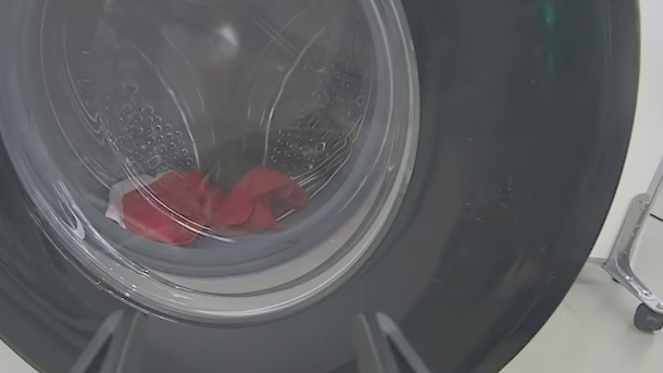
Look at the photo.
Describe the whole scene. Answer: A front-loading washing machine or dryer with a dark, round door fills most of the view, and red and white fabric lies at the bottom of the drum behind the clear window. Two dark gripper fingers reach in from the bottom edge. On the right, part of a metal stand with a caster wheel rests on a pale floor.
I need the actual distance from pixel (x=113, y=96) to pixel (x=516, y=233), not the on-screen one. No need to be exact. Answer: 34 centimetres.
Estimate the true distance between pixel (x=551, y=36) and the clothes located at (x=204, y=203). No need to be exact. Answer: 32 centimetres.
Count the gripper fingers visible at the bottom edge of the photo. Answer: Two fingers
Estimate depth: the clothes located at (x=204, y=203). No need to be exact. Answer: 49 centimetres.
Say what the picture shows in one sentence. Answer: A gripper is in front of the round door of a laundry machine with red and white fabric visible inside.
